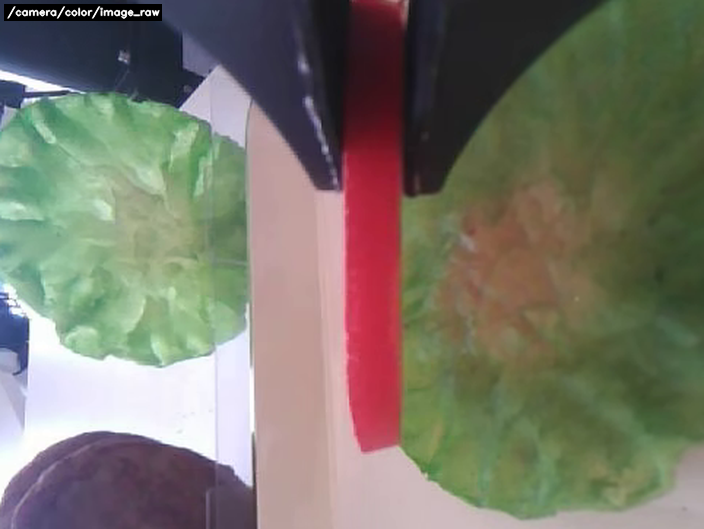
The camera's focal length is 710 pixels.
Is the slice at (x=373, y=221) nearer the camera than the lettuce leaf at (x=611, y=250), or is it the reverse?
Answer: The slice
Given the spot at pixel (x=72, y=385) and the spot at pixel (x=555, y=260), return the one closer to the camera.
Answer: The spot at pixel (x=555, y=260)
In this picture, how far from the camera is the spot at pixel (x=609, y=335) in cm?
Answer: Approximately 13.9 cm
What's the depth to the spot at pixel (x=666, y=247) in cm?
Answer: Approximately 13.3 cm
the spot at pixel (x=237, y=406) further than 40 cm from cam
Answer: No
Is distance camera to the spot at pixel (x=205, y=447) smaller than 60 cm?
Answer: Yes
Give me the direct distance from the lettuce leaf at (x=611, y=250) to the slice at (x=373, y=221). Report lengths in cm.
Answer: Approximately 6.5 cm
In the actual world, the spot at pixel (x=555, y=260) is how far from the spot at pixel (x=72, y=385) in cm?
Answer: Approximately 46.5 cm
